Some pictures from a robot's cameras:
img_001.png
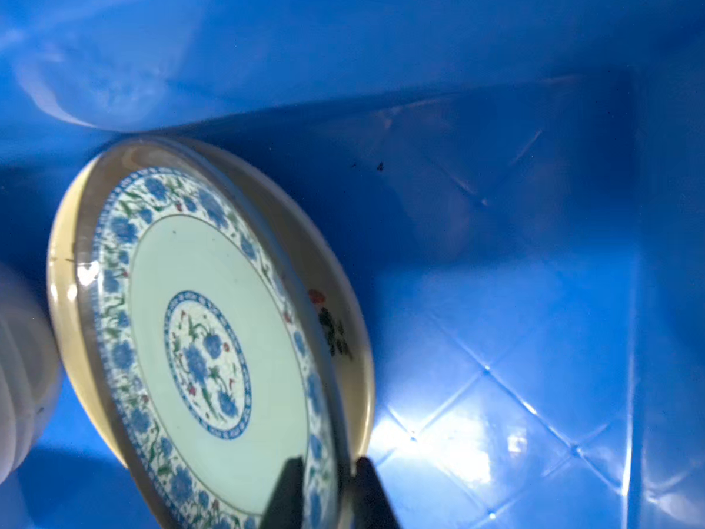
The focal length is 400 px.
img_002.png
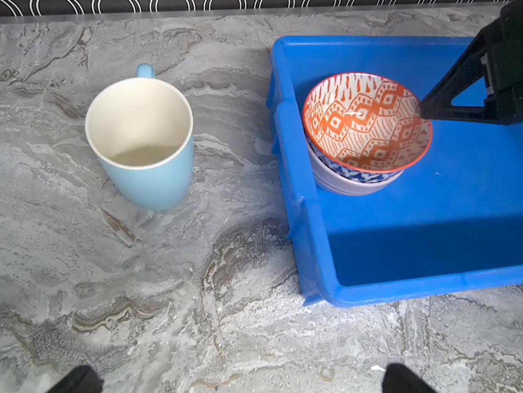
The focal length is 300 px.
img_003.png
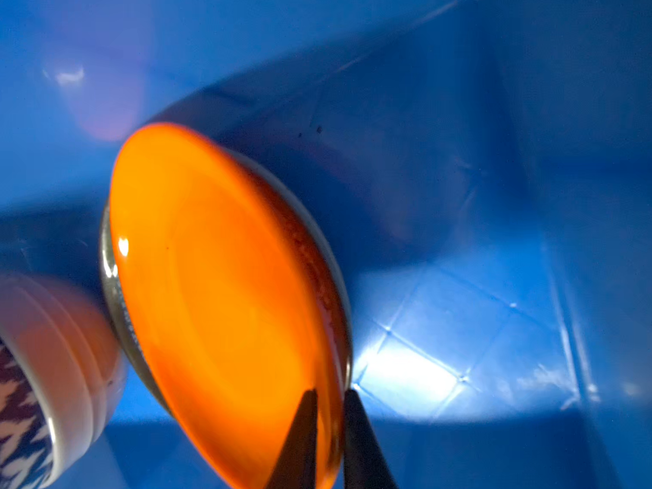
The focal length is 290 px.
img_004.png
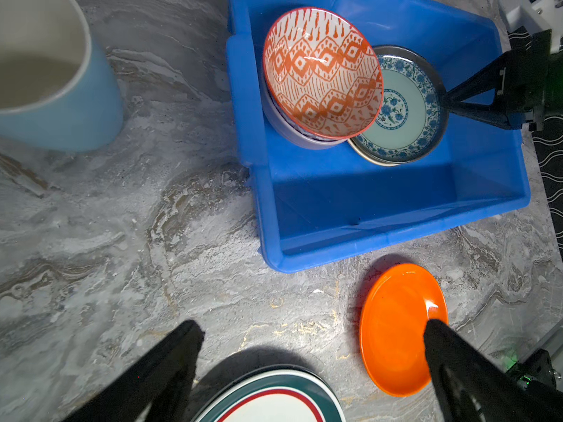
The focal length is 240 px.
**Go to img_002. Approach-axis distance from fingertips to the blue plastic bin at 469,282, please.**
4.5 in

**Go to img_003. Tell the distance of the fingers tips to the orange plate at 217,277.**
2.9 in

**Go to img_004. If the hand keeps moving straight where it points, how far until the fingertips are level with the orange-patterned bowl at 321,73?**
8.9 in

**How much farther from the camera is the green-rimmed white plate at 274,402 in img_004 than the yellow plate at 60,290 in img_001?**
2.6 in

